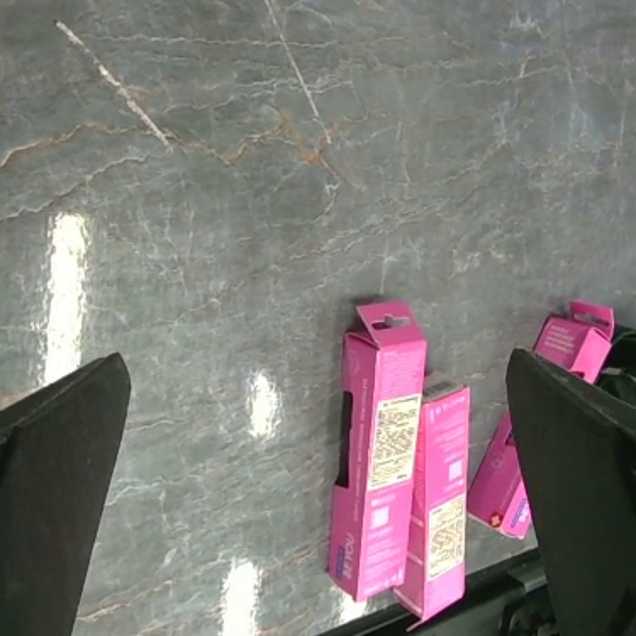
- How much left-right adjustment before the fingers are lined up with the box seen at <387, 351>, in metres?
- Something like 0.037 m right.
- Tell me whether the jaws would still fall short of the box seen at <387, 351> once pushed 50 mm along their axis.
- Yep.
